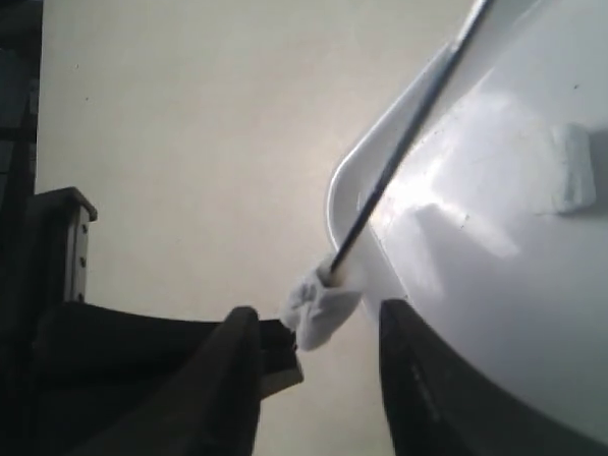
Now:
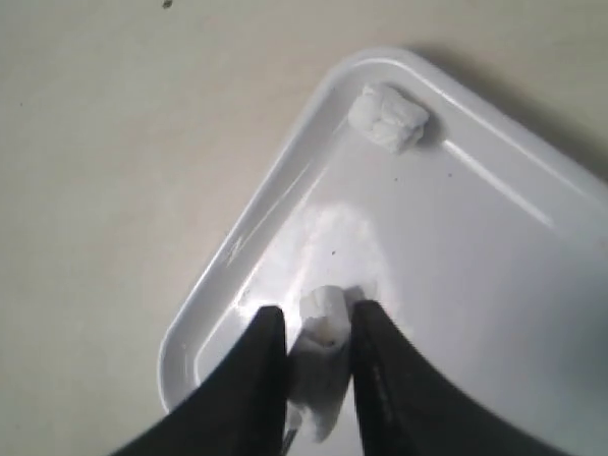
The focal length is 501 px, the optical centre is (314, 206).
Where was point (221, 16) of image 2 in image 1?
out of view
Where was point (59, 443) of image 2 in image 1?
[218, 260]
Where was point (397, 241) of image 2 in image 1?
out of view
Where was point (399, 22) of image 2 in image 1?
out of view
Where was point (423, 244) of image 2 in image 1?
out of view
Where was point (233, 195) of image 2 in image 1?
[439, 17]
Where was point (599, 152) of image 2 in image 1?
out of view
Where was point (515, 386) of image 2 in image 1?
out of view
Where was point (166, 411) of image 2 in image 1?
[332, 242]
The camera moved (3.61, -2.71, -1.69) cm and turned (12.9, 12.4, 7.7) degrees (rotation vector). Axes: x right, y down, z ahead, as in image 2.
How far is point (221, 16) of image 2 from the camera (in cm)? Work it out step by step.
Match in image 1: out of view, so can't triangulate
Depth ≈ 26.5 cm
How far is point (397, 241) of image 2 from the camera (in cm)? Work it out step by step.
Match in image 1: out of view, so can't triangulate
Depth ≈ 18.6 cm
